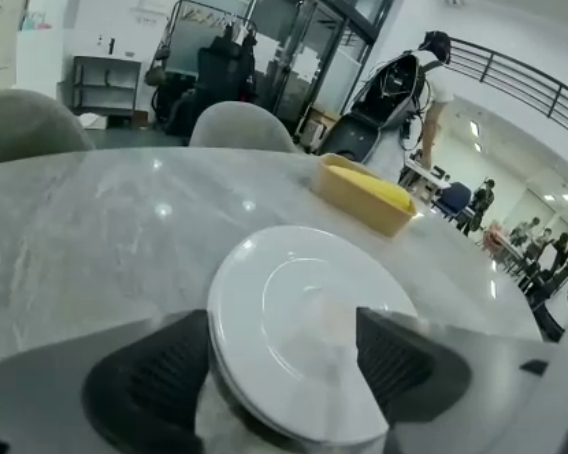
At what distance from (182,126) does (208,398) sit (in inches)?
101.24

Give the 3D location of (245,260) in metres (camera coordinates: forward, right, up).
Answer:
(0.151, -0.028, -0.025)

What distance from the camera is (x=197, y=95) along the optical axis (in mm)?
1608

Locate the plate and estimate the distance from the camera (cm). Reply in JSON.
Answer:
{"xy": [305, 304], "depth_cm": 14.8}

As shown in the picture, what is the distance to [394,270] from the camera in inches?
9.02

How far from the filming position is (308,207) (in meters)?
0.269

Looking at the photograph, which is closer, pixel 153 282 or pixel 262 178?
pixel 153 282

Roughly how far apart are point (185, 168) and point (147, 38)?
2.773m

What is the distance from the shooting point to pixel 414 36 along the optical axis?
9.304ft

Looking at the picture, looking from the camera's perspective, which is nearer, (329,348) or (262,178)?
(329,348)

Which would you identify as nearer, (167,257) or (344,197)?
(167,257)

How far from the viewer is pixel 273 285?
0.485ft

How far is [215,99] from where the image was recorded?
1776 mm

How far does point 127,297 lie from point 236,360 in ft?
0.241

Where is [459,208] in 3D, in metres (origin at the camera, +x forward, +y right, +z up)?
(2.396, 2.460, 0.222)

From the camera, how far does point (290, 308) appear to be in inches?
5.53

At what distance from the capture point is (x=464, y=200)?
2.360 m

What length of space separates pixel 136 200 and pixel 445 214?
10.897ft
